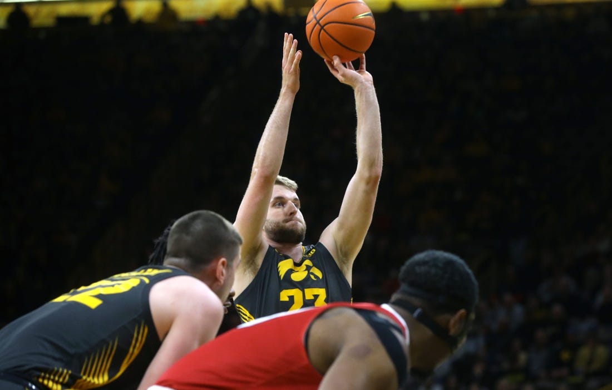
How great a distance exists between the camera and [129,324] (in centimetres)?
595

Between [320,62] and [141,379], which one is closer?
[141,379]

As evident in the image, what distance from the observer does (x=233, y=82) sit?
33781 mm

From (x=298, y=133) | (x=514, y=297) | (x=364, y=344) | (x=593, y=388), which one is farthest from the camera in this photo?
(x=298, y=133)

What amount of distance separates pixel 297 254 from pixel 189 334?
3908mm

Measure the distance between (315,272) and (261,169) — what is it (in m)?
0.74

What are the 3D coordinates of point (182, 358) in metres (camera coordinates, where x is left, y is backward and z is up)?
(0.43, -5.58, -0.57)

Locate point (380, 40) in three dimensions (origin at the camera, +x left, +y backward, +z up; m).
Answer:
(-1.60, -34.25, 3.30)

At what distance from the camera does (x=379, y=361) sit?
474 centimetres

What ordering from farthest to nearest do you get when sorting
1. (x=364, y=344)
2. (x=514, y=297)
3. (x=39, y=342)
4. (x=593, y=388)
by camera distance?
(x=514, y=297)
(x=593, y=388)
(x=39, y=342)
(x=364, y=344)

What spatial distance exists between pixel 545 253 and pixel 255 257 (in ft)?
51.7

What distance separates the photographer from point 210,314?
6.04 meters

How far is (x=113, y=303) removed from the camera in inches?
237

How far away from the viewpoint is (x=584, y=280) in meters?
22.7

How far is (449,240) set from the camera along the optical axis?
25.8m

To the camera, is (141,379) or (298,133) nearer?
(141,379)

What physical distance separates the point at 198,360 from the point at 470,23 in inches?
1141

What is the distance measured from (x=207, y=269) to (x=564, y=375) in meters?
13.8

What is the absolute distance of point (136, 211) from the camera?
2758 centimetres

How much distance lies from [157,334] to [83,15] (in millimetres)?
31560

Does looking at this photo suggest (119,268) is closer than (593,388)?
No

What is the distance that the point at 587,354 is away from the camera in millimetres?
19750

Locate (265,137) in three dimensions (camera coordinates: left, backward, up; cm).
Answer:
(24, -956, 34)
